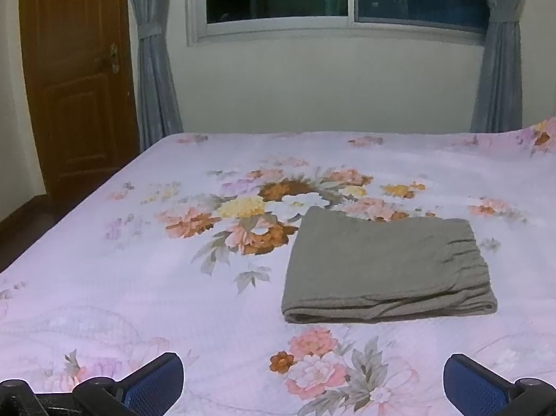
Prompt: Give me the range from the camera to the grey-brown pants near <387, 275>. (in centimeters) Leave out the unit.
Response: 54.7

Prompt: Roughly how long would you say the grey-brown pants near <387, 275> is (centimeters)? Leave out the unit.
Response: 28.7

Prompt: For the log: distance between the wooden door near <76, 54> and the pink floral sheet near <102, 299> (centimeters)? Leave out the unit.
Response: 214.8

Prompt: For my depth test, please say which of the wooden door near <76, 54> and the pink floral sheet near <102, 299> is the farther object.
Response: wooden door

